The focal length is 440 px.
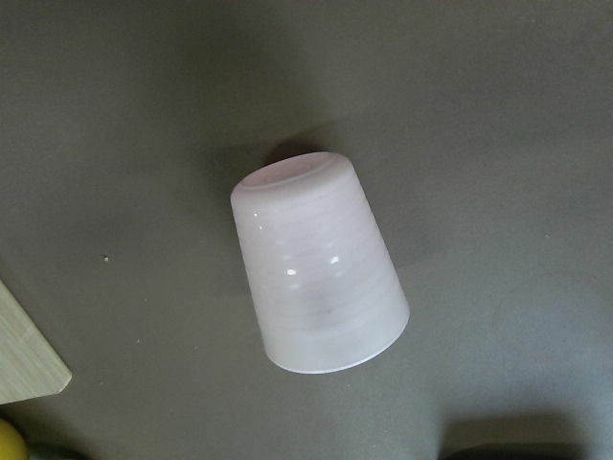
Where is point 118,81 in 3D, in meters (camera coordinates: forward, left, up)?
(0.215, 0.092, 0.071)

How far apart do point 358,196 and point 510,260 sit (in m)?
0.11

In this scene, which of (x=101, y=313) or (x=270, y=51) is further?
(x=101, y=313)

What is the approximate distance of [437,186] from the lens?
23.1 cm

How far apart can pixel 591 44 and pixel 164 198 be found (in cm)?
22.0

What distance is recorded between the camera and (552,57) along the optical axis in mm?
197

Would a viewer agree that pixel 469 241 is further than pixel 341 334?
Yes

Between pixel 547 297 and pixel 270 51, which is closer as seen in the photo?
pixel 270 51

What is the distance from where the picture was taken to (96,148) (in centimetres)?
23.2

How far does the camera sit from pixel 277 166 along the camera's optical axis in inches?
8.36

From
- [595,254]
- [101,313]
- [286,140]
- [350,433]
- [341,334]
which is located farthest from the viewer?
[350,433]

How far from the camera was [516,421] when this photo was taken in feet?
1.03

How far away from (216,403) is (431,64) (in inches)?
10.55

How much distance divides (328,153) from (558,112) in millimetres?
111

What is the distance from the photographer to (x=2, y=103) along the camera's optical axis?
22.4 cm

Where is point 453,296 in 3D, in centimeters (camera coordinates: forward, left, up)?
(26.4, -8.7, -4.1)

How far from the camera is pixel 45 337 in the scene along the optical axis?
30.4 centimetres

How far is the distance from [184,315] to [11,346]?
0.12 metres

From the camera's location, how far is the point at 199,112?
22.0 centimetres

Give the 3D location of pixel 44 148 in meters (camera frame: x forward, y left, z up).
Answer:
(0.234, 0.140, 0.043)

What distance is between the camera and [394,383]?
30.3 centimetres

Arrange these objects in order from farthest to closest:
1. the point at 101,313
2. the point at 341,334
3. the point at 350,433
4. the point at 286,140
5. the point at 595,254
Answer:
the point at 350,433
the point at 101,313
the point at 595,254
the point at 286,140
the point at 341,334

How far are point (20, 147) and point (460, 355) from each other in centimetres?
28.5
